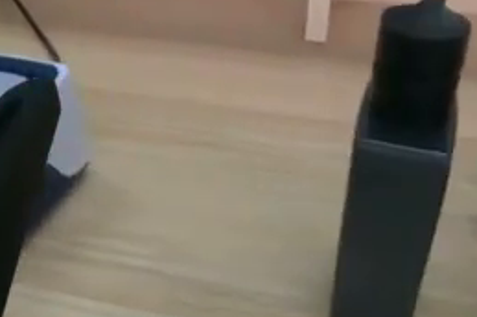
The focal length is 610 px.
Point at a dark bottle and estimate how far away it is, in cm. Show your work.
Location: (398, 227)
Edge pixels: (351, 161), (448, 177)
Size in the image = sqrt((448 - 351)**2 + (177 - 161)**2) = 98 px
True size ~ 3.2 cm
Depth = focal length * true size / size in the image = 610 * 3.2 / 98 = 19.9 cm
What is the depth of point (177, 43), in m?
0.515
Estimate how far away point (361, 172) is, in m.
0.209
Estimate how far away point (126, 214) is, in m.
0.329
